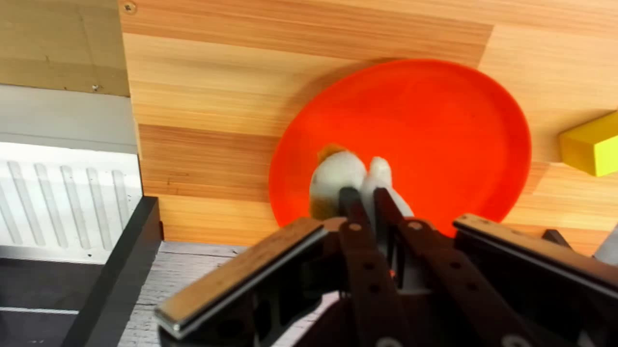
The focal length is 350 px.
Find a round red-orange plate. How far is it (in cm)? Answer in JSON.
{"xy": [448, 139], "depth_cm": 26.0}
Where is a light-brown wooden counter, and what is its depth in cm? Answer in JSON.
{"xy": [212, 87], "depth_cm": 23.7}
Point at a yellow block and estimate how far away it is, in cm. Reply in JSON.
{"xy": [589, 144], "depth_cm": 24.3}
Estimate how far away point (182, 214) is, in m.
0.29
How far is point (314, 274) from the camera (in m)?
0.12
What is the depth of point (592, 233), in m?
0.32
